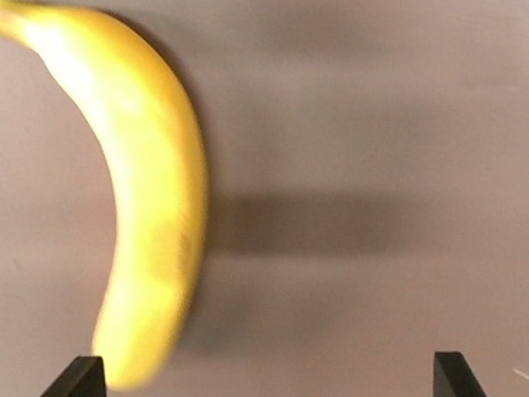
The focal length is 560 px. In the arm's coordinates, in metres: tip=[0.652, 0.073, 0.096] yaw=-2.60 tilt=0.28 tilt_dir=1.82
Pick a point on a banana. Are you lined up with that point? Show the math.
Banana: at (135, 105)
Spot straight below the gripper: (303, 209)
Gap right in the picture ≈ -0.063 m
Gap up in the picture ≈ 0.059 m
Picture right, in the arm's axes = (cos(yaw), sin(yaw)) = (cos(-2.60), sin(-2.60)) = (-0.857, -0.516)
Picture up, in the arm's axes = (-sin(yaw), cos(yaw)) = (0.516, -0.857)
Move = gap right × picture right + gap up × picture up = -0.063 × (-0.857, -0.516) + 0.059 × (0.516, -0.857) = (0.084, -0.018) m
Target = tip + move = (0.652, 0.073) + (0.084, -0.018) = (0.736, 0.055) m
Distance to move = √(0.084² + (-0.018)²) = 0.086 m
Lined up (within 0.02 m)? 0.086 ≥ 0.02, so no
